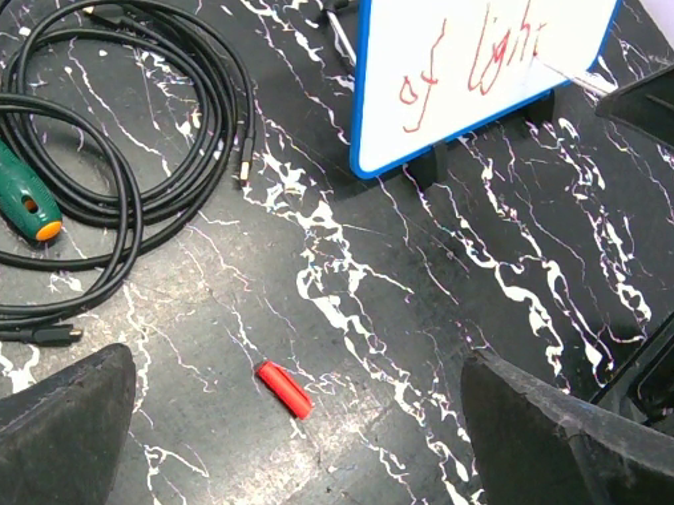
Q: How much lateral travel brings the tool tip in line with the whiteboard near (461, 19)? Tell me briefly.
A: Just about 105 mm right.
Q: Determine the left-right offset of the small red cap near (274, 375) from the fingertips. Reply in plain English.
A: 17 mm left to line up with the small red cap near (274, 375).
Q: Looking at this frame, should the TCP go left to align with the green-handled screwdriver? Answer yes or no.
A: yes
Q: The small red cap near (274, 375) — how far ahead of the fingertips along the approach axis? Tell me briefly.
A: 108 mm or so.
